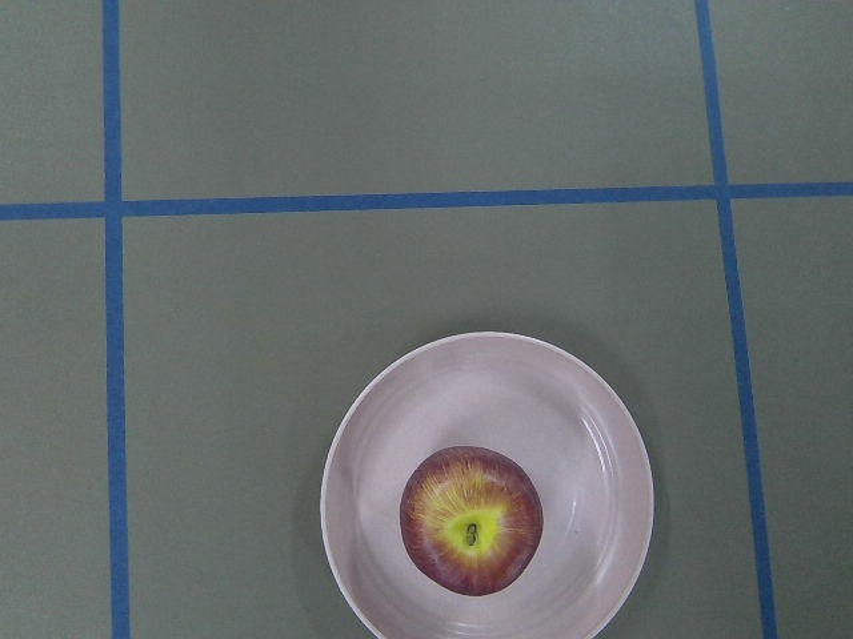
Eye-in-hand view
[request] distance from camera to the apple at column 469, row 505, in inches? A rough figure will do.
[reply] Its depth is about 13 inches.
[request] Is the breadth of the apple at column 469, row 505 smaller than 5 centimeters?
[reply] No.
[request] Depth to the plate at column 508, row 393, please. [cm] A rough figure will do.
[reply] Depth: 40 centimeters.
